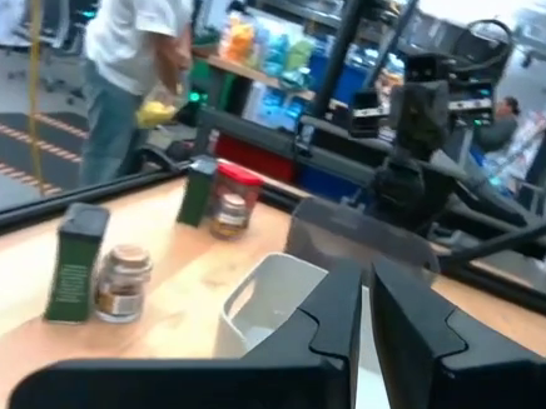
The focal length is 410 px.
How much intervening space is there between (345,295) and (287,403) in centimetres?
4.5

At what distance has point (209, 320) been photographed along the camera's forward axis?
0.405 meters

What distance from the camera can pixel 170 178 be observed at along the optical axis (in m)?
0.733

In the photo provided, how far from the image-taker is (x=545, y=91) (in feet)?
12.029

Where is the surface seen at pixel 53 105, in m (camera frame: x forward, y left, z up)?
(3.856, 1.941, 0.880)

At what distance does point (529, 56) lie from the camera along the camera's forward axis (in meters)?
3.638

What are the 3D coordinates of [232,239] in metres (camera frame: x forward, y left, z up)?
(0.590, 0.056, -0.050)

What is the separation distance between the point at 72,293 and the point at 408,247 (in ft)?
1.414

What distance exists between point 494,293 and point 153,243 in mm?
600

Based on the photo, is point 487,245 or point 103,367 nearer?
point 103,367

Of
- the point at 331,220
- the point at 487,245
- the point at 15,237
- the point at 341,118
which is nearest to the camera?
the point at 15,237

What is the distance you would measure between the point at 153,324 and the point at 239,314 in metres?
0.080

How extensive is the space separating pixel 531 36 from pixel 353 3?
349.7cm

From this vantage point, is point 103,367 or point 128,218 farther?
point 128,218

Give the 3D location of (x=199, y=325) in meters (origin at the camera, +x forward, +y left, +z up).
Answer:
(0.391, 0.068, -0.115)

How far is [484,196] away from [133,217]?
3.090 feet

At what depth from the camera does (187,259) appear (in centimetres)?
49.5

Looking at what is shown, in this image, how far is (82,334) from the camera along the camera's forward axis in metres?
0.333

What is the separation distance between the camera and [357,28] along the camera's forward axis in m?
1.103

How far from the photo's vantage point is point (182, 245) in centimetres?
52.3

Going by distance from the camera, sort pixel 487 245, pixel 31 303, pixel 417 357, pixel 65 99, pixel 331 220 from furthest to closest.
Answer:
pixel 65 99 > pixel 487 245 > pixel 331 220 > pixel 31 303 > pixel 417 357

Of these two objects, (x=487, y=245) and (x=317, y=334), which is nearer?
(x=317, y=334)

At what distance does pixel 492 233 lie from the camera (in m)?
1.043
